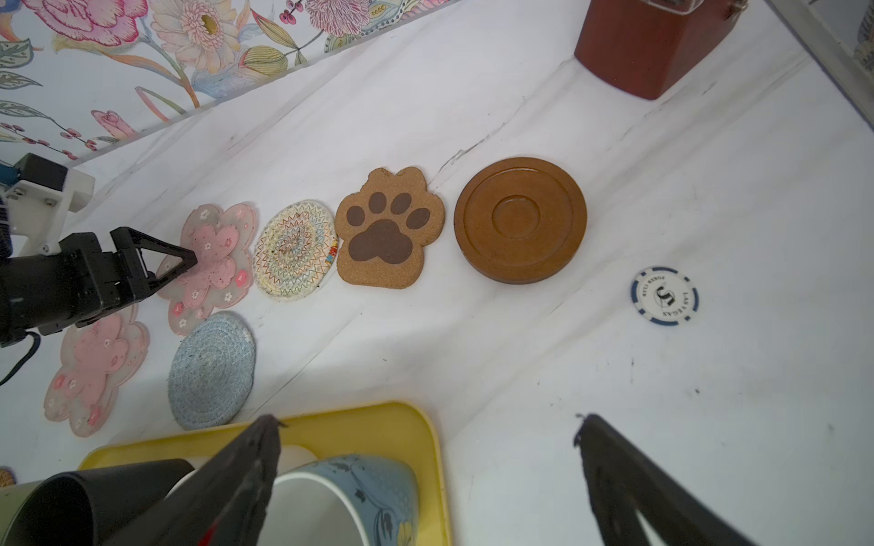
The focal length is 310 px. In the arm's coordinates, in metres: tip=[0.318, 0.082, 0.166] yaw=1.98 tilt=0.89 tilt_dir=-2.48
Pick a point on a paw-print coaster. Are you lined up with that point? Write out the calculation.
Paw-print coaster: at (389, 219)
Where the gripper would land, going straight down: (482, 406)
Error right in the image ≈ -0.079 m
Error up in the image ≈ 0.159 m
Image right, in the arm's axes = (cos(yaw), sin(yaw)) = (cos(1.98), sin(1.98)) = (-0.398, 0.917)
Image up, in the arm's axes = (-sin(yaw), cos(yaw)) = (-0.917, -0.398)
Move = error right × image right + error up × image up = -0.079 × (-0.398, 0.917) + 0.159 × (-0.917, -0.398) = (-0.114, -0.136) m
New position = tip + move = (0.318, 0.082) + (-0.114, -0.136) = (0.204, -0.054) m
Length of the move = √((-0.114)² + (-0.136)²) = 0.177 m
Lined up (within 0.02 m)? 0.177 ≥ 0.02, so no
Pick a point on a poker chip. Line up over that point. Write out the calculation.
Poker chip: at (666, 300)
Where the gripper would land, going straight down: (482, 406)
Error right in the image ≈ 0.135 m
Error up in the image ≈ 0.066 m
Image right, in the arm's axes = (cos(yaw), sin(yaw)) = (cos(1.98), sin(1.98)) = (-0.398, 0.917)
Image up, in the arm's axes = (-sin(yaw), cos(yaw)) = (-0.917, -0.398)
Move = error right × image right + error up × image up = 0.135 × (-0.398, 0.917) + 0.066 × (-0.917, -0.398) = (-0.114, 0.098) m
New position = tip + move = (0.318, 0.082) + (-0.114, 0.098) = (0.204, 0.180) m
Length of the move = √((-0.114)² + 0.098²) = 0.150 m
Already lined up (within 0.02 m)? 0.150 ≥ 0.02, so no
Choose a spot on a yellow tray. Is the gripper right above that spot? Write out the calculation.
Yellow tray: at (387, 429)
Where the gripper would land, going straight down: (482, 406)
Error right in the image ≈ -0.077 m
Error up in the image ≈ -0.016 m
Image right, in the arm's axes = (cos(yaw), sin(yaw)) = (cos(1.98), sin(1.98)) = (-0.398, 0.917)
Image up, in the arm's axes = (-sin(yaw), cos(yaw)) = (-0.917, -0.398)
Move = error right × image right + error up × image up = -0.077 × (-0.398, 0.917) + (-0.016) × (-0.917, -0.398) = (0.045, -0.064) m
New position = tip + move = (0.318, 0.082) + (0.045, -0.064) = (0.363, 0.018) m
Length of the move = √(0.045² + (-0.064)²) = 0.078 m
Lined up (within 0.02 m)? 0.078 ≥ 0.02, so no
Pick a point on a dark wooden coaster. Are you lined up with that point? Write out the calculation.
Dark wooden coaster: at (520, 209)
Where the gripper would land, going straight down: (482, 406)
Error right in the image ≈ 0.044 m
Error up in the image ≈ 0.148 m
Image right, in the arm's axes = (cos(yaw), sin(yaw)) = (cos(1.98), sin(1.98)) = (-0.398, 0.917)
Image up, in the arm's axes = (-sin(yaw), cos(yaw)) = (-0.917, -0.398)
Move = error right × image right + error up × image up = 0.044 × (-0.398, 0.917) + 0.148 × (-0.917, -0.398) = (-0.153, -0.019) m
New position = tip + move = (0.318, 0.082) + (-0.153, -0.019) = (0.165, 0.063) m
Length of the move = √((-0.153)² + (-0.019)²) = 0.154 m
Lined up (within 0.02 m)? 0.154 ≥ 0.02, so no
